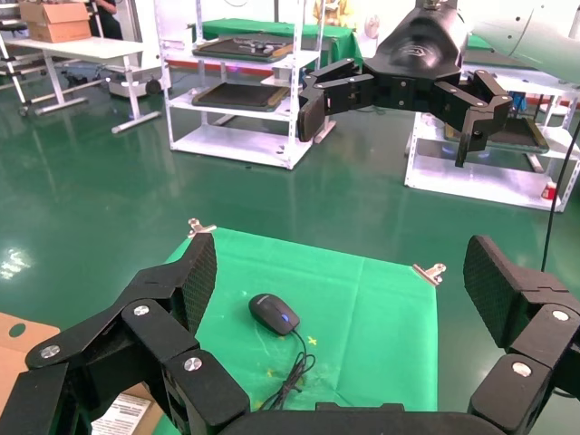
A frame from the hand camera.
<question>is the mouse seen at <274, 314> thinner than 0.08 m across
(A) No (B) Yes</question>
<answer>(B) Yes</answer>
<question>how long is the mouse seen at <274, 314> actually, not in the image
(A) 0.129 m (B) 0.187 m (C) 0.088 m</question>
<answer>(C) 0.088 m</answer>
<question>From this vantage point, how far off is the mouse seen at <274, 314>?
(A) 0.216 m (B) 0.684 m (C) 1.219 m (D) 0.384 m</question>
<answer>(B) 0.684 m</answer>
